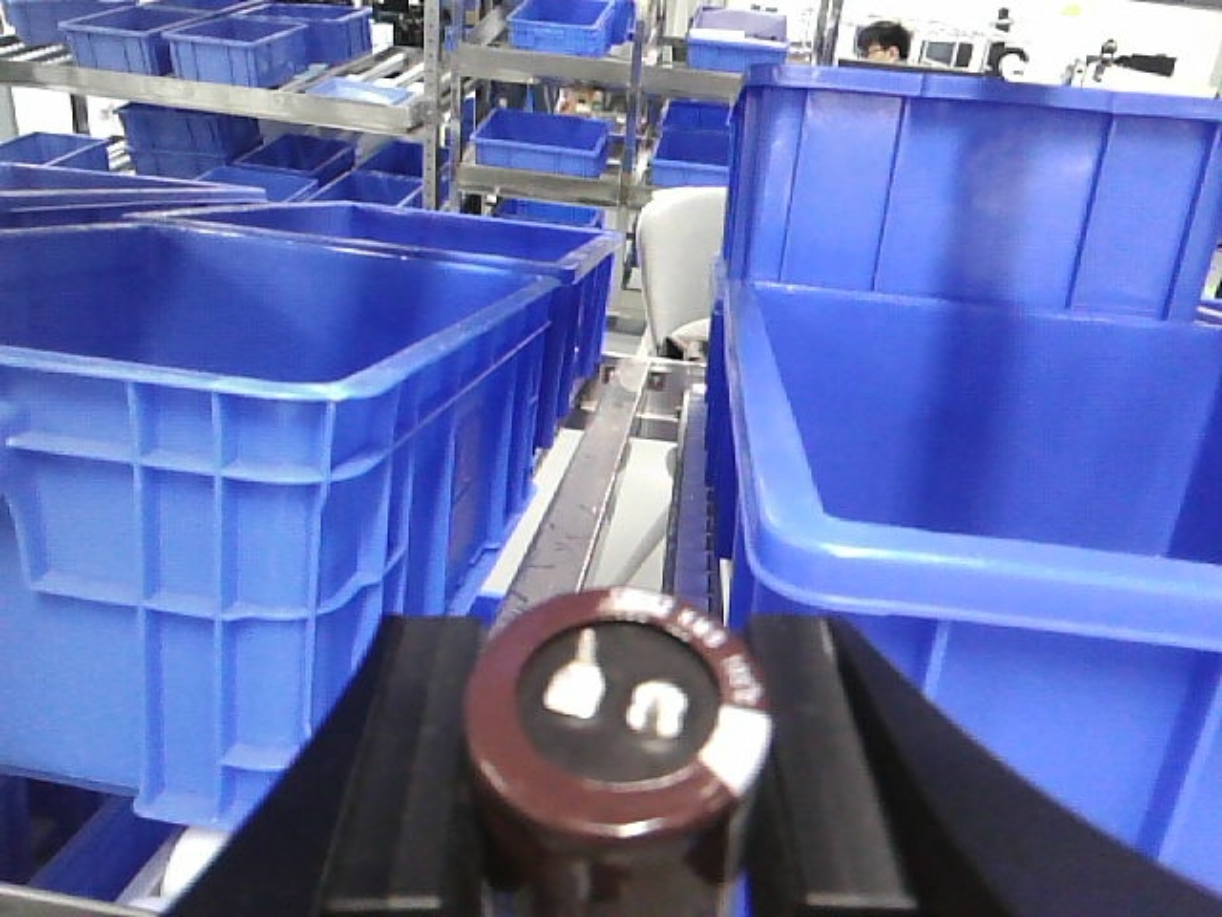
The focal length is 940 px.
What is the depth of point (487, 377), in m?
0.50
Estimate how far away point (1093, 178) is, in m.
0.63
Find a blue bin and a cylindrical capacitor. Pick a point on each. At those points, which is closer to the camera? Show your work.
Blue bin: pixel (291, 467), depth ≈ 30.7 cm
Cylindrical capacitor: pixel (621, 726), depth ≈ 8.6 cm
Comparison: 8.6 < 30.7
Closer to the camera: cylindrical capacitor
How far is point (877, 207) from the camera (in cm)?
65.5
